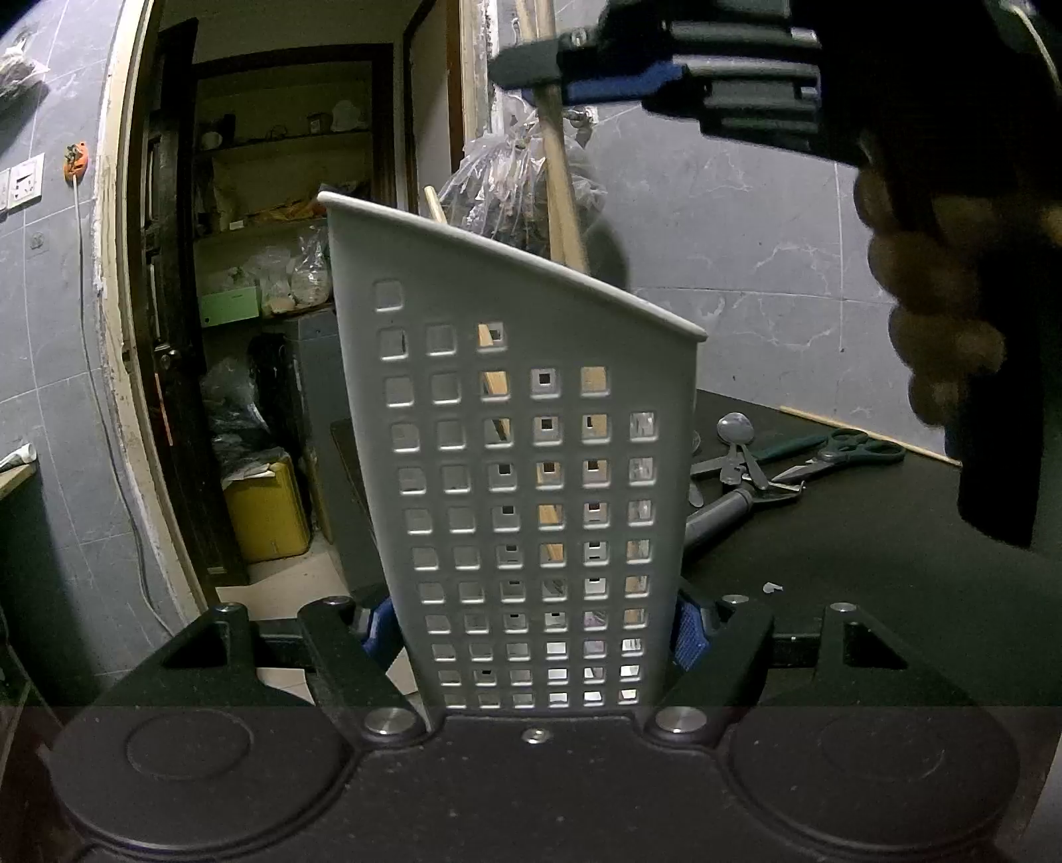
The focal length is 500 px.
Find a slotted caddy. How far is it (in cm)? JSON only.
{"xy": [522, 399], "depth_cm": 8.9}
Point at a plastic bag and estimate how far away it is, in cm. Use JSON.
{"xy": [496, 196], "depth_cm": 59.6}
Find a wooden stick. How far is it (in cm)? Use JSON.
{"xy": [828, 421], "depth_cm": 49.6}
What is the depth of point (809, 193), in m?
0.439
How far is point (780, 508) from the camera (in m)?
0.320
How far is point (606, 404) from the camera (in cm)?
8.9
